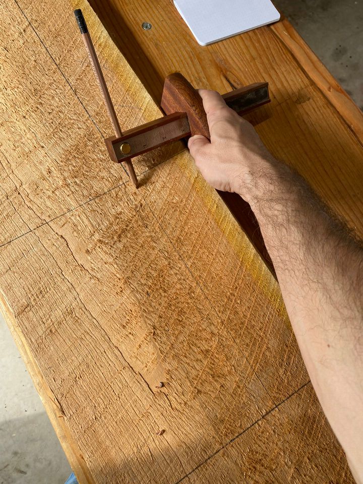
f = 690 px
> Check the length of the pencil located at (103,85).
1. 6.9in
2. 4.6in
1. 6.9in
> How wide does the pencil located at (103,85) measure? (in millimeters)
6mm
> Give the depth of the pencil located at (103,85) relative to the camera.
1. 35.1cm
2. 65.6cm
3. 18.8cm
2. 65.6cm
